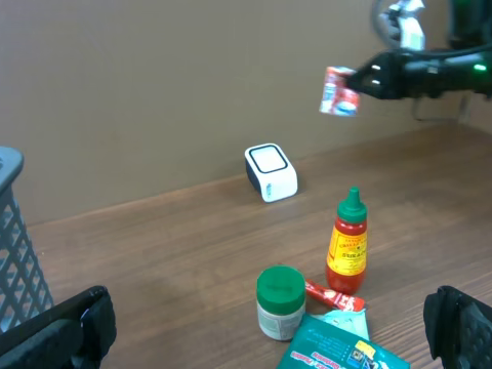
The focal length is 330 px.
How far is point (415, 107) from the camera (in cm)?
100.9
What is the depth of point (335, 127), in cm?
91.7
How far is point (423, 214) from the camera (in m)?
0.684
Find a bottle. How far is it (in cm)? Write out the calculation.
Pixel: (347, 249)
Endpoints: (331, 238), (366, 242)
Apparent size = sqrt((366 - 331)^2 + (242 - 238)^2) = 35 px
Real size: about 5.0 cm
Distance from the camera = focal length * real size / apparent size = 330 * 5.0 / 35 = 47.1 cm
